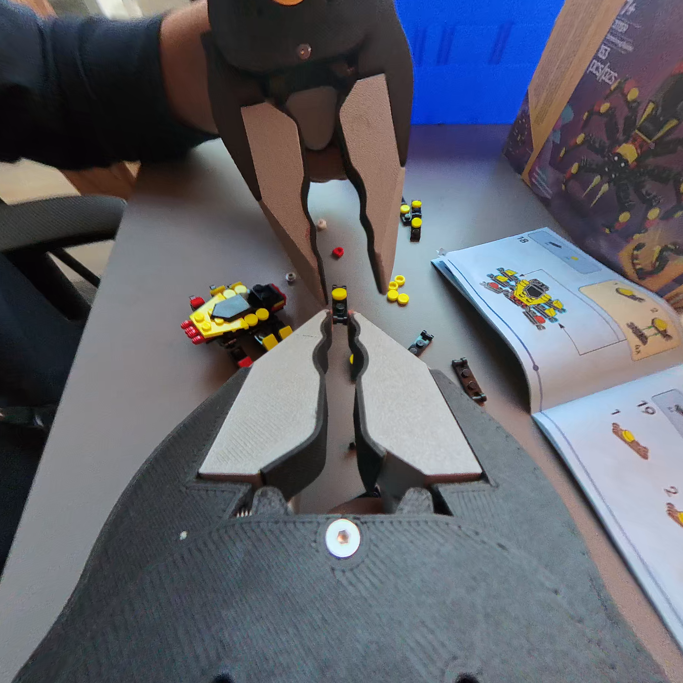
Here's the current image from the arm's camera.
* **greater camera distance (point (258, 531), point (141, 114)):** Point (141, 114).
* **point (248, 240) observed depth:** 247 mm.
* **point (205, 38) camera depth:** 131 mm.
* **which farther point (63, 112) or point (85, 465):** Point (63, 112).
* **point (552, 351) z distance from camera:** 161 mm.
